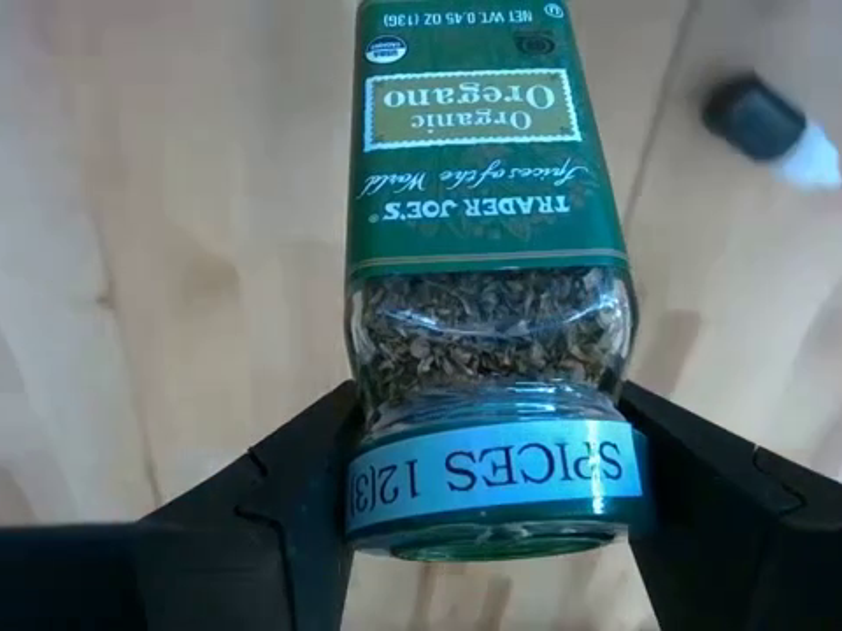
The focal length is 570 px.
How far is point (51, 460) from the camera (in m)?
0.25
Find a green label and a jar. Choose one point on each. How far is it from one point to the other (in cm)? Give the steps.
Green label: at (478, 186), depth ≈ 8.5 cm
Jar: at (499, 465), depth ≈ 7.0 cm
Offset in the image plane ≈ 3.8 cm
Depth offset = 8.5 − 7.0 = 1.5 cm
Straight-line distance = √(offset in the image plane² + depth offset²) = √(3.8² + 1.5²) = 4.1 cm
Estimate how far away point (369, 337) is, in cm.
8.0
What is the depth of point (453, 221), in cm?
8.3
